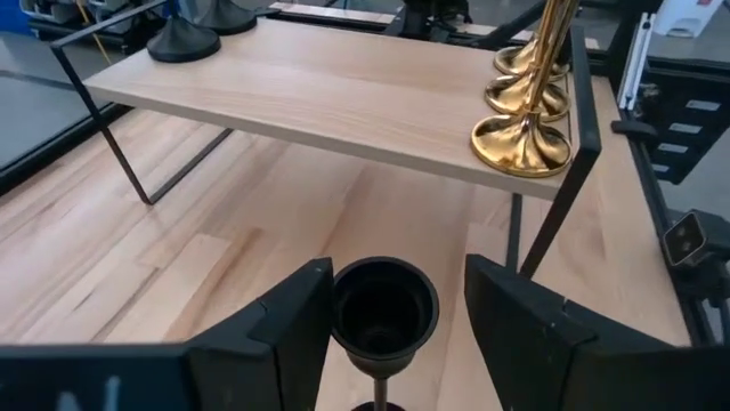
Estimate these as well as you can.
how much the gripper must go left-right, up-down and front-back for touching the black holder located at <386, 298>? -> 0 cm to the left / 1 cm down / 0 cm forward.
